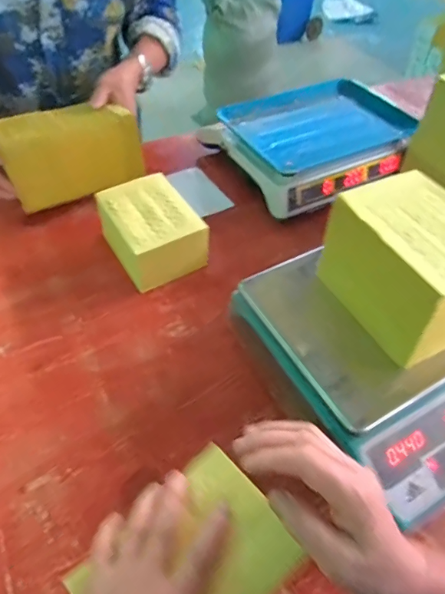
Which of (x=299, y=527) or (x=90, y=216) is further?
(x=90, y=216)

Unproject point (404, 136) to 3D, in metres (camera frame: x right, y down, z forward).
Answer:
(0.330, -0.290, 0.775)

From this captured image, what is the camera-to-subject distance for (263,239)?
0.755 m

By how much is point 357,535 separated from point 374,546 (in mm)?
11

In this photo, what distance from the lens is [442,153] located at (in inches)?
26.32

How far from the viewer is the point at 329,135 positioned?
2.589 ft

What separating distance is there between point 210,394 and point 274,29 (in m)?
2.157

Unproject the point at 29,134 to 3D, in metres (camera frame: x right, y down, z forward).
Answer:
(-0.298, -0.250, 0.660)

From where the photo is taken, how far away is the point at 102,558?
0.332m

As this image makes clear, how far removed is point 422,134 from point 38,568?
2.665 ft

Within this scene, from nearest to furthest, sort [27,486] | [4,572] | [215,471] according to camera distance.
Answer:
[215,471], [4,572], [27,486]

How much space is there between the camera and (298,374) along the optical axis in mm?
470

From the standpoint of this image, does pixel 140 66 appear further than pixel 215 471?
Yes

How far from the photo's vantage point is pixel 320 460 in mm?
292

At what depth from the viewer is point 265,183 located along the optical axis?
0.727 metres

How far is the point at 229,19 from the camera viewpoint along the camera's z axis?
6.590 feet

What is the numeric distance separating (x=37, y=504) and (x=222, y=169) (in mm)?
656

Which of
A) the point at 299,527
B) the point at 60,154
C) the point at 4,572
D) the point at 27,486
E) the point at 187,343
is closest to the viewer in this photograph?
the point at 299,527

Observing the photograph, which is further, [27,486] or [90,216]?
[90,216]

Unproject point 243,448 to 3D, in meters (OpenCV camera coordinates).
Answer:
(0.016, 0.115, 0.323)

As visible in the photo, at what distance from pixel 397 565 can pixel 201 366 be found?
1.102 feet

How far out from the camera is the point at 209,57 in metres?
2.193

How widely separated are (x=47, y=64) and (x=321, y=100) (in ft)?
1.755
